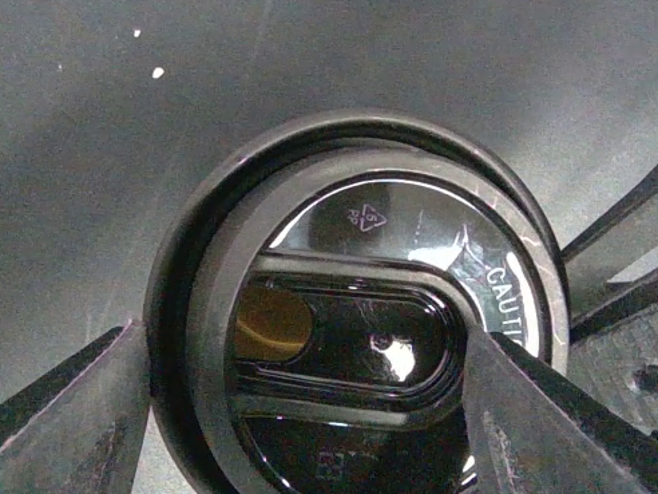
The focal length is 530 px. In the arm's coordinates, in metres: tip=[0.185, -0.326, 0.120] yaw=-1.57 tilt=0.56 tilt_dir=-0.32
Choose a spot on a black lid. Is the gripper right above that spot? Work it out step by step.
Black lid: at (371, 307)
Going straight down, the gripper lands at: (308, 357)
Gap right in the image ≈ 0.011 m
Gap up in the image ≈ 0.010 m
Image right, in the arm's axes = (cos(yaw), sin(yaw)) = (cos(-1.57), sin(-1.57)) = (0.001, -1.000)
Image up, in the arm's axes = (-sin(yaw), cos(yaw)) = (1.000, 0.001)
Move = gap right × image right + gap up × image up = 0.011 × (0.001, -1.000) + 0.010 × (1.000, 0.001) = (0.010, -0.011) m
Target = tip + move = (0.185, -0.326) + (0.010, -0.011) = (0.195, -0.337) m
Distance to move = √(0.010² + (-0.011)²) = 0.015 m
Lined up (within 0.02 m)? 0.015 < 0.02, so yes
